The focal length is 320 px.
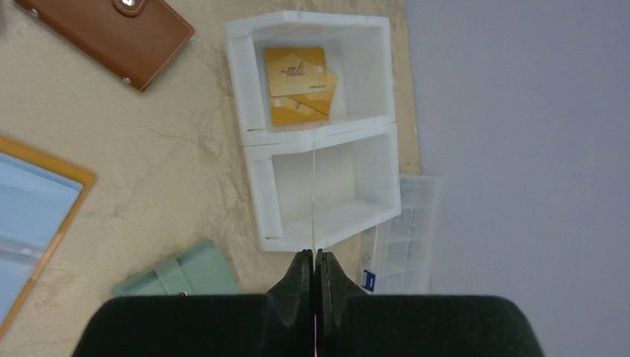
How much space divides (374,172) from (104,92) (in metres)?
0.312

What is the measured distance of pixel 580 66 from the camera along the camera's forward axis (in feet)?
1.163

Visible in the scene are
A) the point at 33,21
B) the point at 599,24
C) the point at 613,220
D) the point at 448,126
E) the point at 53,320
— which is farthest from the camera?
the point at 448,126

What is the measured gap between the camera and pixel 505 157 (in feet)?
1.473

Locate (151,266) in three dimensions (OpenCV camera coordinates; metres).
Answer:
(-0.174, 0.087, 0.330)

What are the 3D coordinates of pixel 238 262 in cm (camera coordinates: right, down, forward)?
(-9.9, 9.7, 38.7)

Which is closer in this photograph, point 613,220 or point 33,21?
point 33,21

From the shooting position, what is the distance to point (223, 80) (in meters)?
0.346

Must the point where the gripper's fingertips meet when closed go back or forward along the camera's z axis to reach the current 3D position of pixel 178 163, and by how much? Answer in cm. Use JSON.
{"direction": "forward", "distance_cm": 18.5}

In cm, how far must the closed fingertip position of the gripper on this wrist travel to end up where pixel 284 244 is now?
22.1

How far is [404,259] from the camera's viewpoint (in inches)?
20.39

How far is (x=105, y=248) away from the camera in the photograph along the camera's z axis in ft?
0.995

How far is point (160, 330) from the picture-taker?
32 mm

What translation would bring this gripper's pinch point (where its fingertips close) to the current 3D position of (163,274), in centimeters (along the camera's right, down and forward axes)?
(-15.2, 5.4, 16.7)

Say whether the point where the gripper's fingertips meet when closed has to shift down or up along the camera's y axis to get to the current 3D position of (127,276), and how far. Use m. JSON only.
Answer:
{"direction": "down", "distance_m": 0.057}

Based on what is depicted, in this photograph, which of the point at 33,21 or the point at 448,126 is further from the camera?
the point at 448,126

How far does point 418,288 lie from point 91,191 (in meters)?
0.487

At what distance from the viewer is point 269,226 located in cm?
36.1

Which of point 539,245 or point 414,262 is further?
point 414,262

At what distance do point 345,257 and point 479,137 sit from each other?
26.5 centimetres

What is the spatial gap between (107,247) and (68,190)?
0.209 ft

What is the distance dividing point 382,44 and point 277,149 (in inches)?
6.93

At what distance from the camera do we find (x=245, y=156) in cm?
34.3

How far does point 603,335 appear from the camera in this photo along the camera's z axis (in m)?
0.415

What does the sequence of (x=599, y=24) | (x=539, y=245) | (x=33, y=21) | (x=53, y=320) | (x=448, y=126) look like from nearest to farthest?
(x=33, y=21) < (x=53, y=320) < (x=599, y=24) < (x=539, y=245) < (x=448, y=126)

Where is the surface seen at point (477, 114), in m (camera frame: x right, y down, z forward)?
(0.225, -0.098, 0.461)

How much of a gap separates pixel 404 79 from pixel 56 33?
1.422 feet
